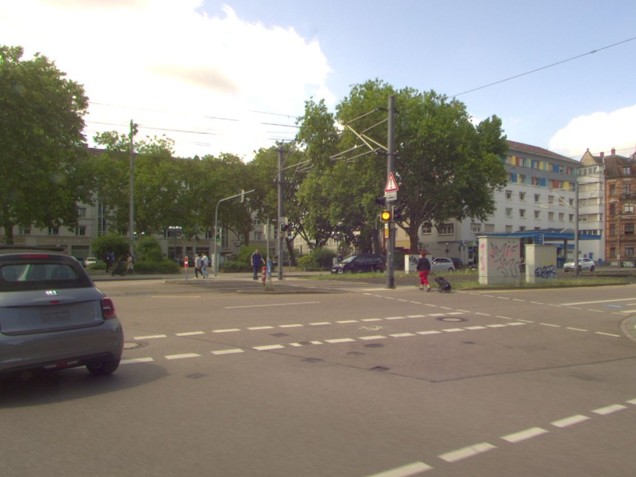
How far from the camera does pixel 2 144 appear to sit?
34.2m

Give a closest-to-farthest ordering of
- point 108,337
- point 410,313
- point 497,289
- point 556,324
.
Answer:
1. point 108,337
2. point 556,324
3. point 410,313
4. point 497,289

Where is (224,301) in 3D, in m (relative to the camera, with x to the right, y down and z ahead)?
(-2.81, 1.82, 14.90)

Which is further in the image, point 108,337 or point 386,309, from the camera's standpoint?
point 386,309

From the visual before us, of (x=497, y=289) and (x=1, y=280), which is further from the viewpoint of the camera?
(x=497, y=289)

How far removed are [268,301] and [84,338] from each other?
9.56m

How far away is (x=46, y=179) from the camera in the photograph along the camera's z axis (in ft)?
114

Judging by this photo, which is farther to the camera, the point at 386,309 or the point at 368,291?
the point at 368,291

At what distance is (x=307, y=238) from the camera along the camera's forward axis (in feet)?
256

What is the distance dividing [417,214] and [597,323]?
44132 mm

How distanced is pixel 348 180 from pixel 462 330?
42.0 meters

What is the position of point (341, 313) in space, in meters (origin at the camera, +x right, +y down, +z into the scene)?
(0.62, 1.86, 12.43)

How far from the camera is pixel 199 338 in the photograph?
28.4 ft

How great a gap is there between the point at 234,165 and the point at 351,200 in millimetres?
26906

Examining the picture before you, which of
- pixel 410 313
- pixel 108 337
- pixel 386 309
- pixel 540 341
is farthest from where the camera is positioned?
pixel 386 309

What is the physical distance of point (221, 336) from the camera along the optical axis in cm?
885

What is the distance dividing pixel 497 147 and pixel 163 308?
4645cm

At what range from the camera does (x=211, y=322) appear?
10587 millimetres

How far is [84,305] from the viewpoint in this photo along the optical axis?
5543mm

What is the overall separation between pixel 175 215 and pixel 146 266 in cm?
2775

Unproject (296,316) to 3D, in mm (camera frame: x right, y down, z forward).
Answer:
(-516, 1809, 11759)

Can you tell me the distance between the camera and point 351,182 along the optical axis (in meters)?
52.1

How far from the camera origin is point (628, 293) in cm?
1990
